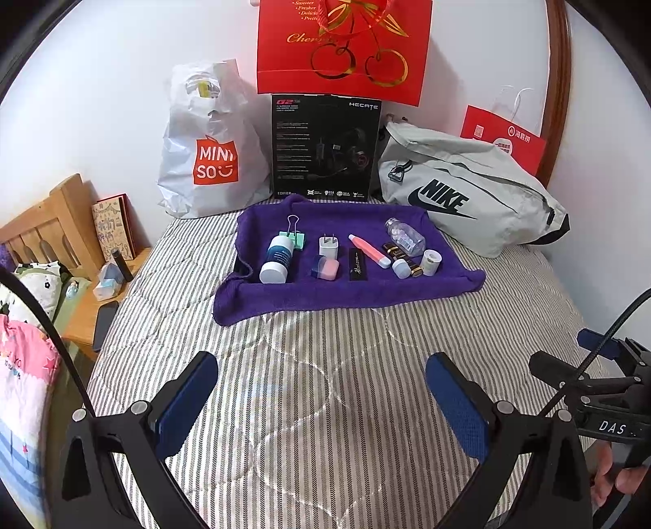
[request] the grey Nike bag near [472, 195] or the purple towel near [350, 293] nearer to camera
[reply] the purple towel
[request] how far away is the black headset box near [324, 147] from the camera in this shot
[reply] approximately 0.445 metres
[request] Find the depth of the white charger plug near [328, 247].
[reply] approximately 0.360 metres
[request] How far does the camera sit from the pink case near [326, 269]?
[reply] approximately 0.342 metres
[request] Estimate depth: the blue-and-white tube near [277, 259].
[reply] approximately 0.327 metres
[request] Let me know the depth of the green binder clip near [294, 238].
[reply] approximately 0.391 metres
